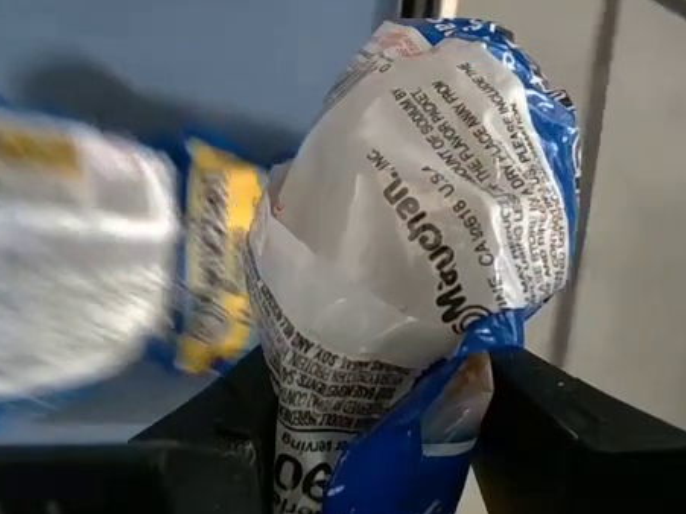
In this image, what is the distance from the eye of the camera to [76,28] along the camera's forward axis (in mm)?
256

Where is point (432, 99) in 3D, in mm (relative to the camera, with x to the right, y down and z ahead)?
(13, -23, 73)

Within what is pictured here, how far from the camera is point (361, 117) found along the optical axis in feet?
0.236

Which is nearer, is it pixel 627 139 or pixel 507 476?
pixel 507 476

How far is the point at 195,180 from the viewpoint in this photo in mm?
247

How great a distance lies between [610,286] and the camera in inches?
64.12

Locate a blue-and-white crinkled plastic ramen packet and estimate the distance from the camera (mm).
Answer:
[400, 247], 64 mm

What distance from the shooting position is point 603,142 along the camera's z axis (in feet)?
5.197

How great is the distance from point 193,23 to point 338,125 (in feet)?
0.813

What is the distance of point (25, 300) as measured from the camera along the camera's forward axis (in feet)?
0.703

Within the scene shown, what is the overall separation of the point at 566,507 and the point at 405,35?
7.4cm

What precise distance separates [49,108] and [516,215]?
0.867 ft

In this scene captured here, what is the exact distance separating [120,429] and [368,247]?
258 mm

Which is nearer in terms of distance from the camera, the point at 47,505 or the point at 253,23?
the point at 47,505

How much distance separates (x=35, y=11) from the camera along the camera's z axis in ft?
0.817

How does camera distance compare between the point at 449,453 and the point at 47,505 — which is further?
the point at 449,453

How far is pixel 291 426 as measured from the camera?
68 mm

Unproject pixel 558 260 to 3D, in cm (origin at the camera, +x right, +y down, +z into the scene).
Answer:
(3.2, 0.1, 7.2)
